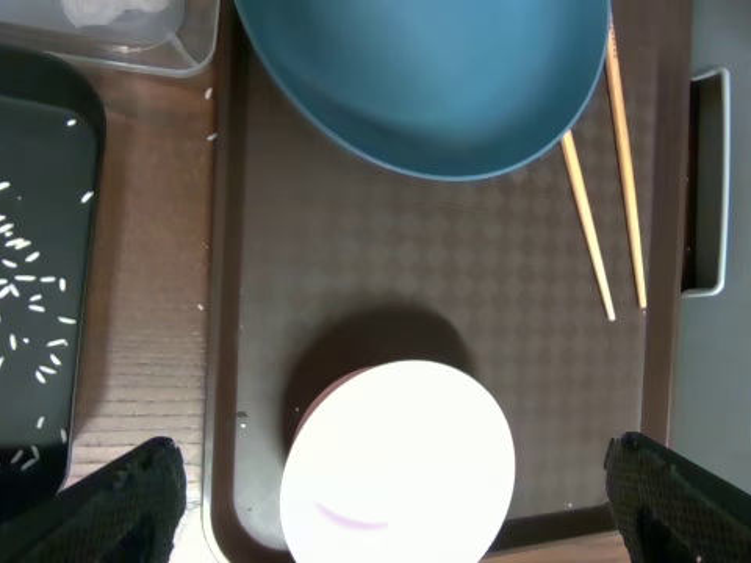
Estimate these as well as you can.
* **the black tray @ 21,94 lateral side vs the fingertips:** left
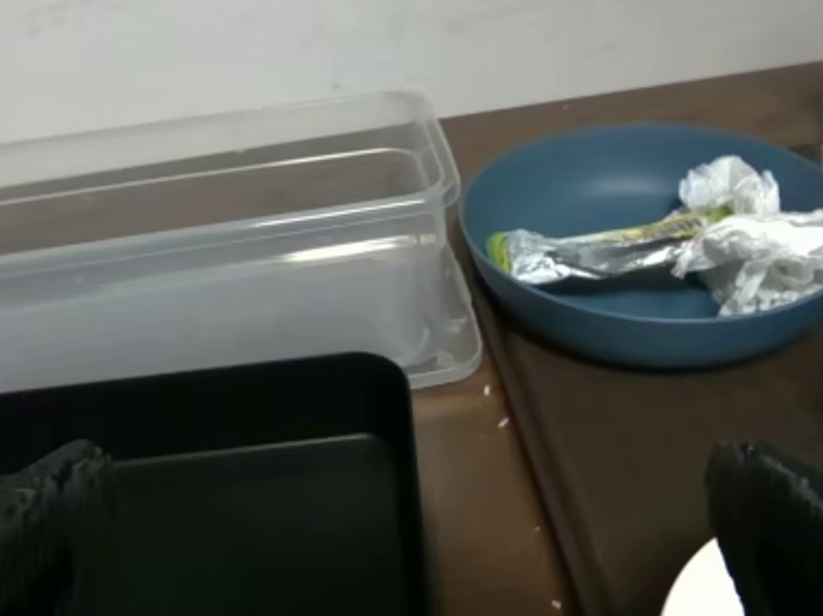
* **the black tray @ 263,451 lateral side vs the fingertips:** left
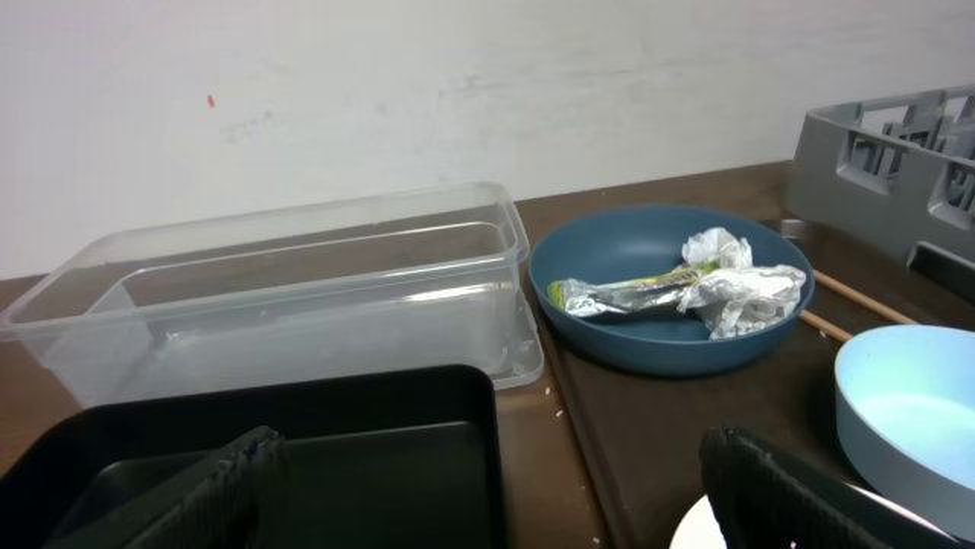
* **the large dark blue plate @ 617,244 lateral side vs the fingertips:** right
